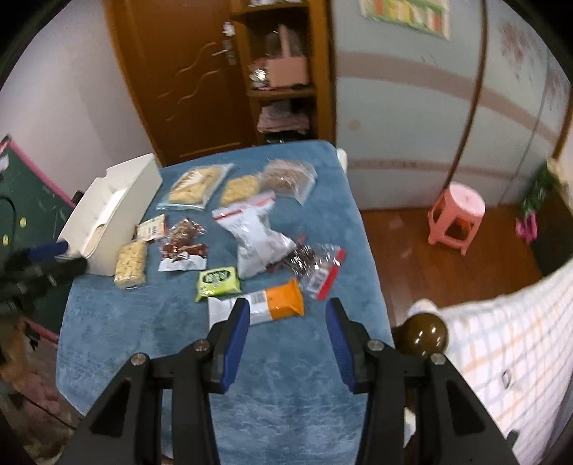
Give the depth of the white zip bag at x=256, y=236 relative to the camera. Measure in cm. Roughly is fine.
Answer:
27
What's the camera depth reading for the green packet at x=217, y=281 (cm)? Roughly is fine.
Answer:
30
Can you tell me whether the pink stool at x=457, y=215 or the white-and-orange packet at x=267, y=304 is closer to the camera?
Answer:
white-and-orange packet
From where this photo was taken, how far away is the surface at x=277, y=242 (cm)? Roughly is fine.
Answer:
29
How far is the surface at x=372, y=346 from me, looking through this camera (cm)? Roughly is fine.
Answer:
8
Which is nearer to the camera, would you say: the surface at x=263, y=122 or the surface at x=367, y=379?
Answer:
surface at x=367, y=379
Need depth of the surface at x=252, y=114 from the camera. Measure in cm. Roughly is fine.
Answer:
131
